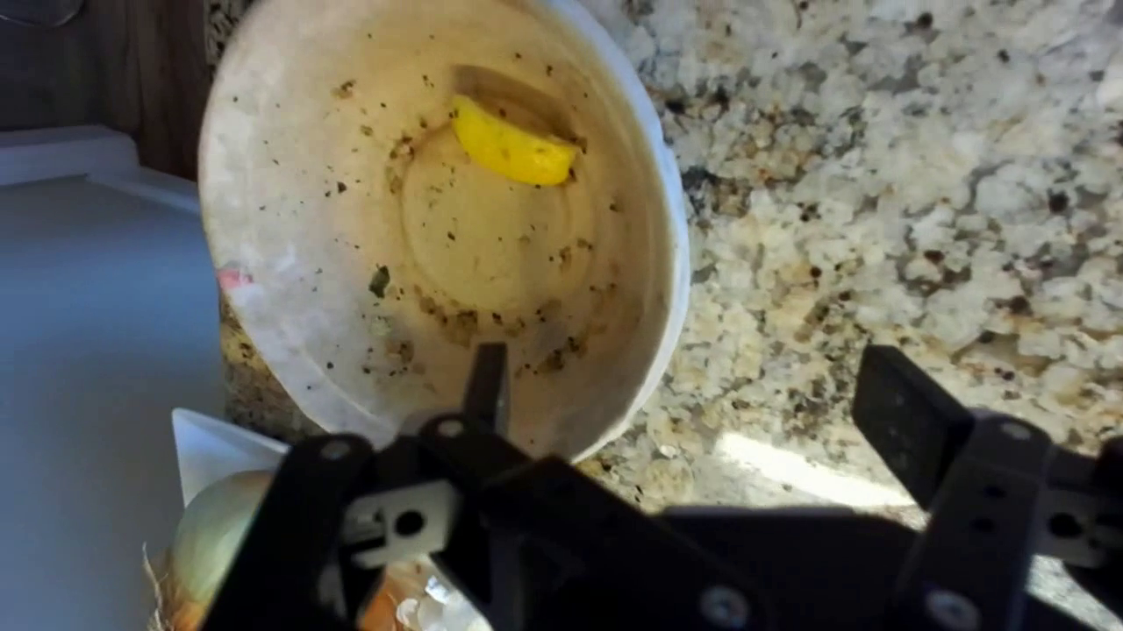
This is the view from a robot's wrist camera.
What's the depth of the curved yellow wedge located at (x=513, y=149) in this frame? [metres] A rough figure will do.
Estimated at 0.25 metres.

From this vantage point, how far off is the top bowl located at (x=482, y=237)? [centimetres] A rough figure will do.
Around 29 centimetres.

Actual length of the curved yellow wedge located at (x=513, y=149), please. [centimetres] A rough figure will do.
5 centimetres.

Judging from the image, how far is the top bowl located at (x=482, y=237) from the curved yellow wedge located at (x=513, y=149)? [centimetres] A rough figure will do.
It's about 5 centimetres.

